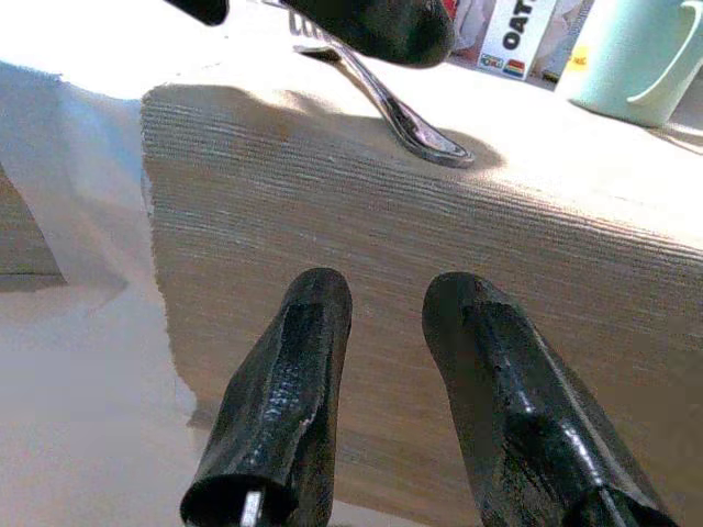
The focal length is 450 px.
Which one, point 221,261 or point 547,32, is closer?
point 221,261

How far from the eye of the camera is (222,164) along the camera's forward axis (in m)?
0.126

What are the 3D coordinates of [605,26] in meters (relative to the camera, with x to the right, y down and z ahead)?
(0.174, -0.158, 0.298)

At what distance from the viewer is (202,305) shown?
0.512 ft

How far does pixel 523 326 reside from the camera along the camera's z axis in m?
0.073

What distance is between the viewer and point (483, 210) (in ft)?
0.405

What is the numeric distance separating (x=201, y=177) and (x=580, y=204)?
11.2cm

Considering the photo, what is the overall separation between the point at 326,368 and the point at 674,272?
11.3cm

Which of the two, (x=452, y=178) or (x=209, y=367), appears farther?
(x=209, y=367)

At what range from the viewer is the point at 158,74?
0.139 meters

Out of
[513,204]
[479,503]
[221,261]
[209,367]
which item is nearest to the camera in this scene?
[479,503]

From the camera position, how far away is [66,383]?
222 mm

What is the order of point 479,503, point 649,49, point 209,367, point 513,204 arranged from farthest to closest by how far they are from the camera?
point 649,49 → point 209,367 → point 513,204 → point 479,503

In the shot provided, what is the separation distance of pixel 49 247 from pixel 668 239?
204 millimetres

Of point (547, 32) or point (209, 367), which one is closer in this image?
point (209, 367)

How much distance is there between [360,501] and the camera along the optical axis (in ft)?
0.752

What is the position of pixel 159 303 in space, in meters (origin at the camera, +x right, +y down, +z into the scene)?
(-0.076, 0.018, 0.175)

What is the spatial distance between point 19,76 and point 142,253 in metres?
0.061

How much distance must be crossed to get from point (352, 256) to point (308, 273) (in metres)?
0.032

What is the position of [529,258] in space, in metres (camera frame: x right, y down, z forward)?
(0.052, 0.000, 0.128)

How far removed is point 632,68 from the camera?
0.290 metres

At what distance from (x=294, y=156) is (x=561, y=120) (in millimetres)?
191

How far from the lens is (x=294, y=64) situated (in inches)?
7.79
